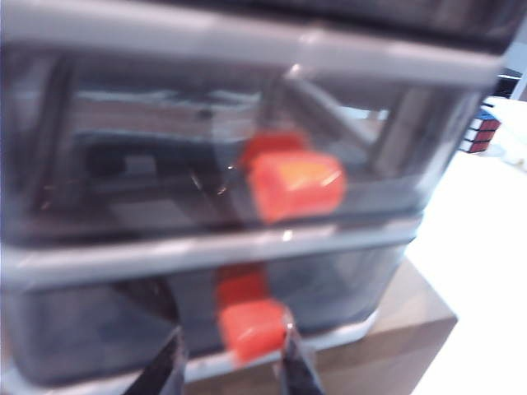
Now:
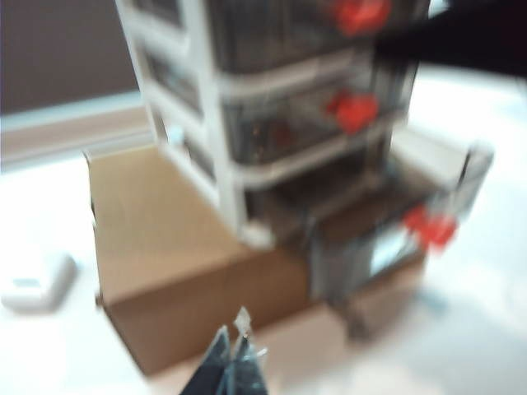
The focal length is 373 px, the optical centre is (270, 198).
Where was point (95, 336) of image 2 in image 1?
out of view
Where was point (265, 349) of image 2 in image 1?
out of view
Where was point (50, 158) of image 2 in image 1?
out of view
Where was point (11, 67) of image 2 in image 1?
out of view
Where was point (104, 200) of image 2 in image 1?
out of view
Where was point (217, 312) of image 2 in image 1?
out of view
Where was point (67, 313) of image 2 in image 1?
out of view
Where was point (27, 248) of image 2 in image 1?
out of view
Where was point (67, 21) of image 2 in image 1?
out of view
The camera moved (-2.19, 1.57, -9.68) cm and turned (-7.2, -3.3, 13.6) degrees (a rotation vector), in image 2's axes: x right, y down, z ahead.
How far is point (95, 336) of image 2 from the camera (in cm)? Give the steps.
Same point in image 1: out of view, so can't triangulate
Depth ≈ 28.7 cm
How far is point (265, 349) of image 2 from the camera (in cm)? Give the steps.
Same point in image 1: out of view, so can't triangulate
Depth ≈ 27.1 cm
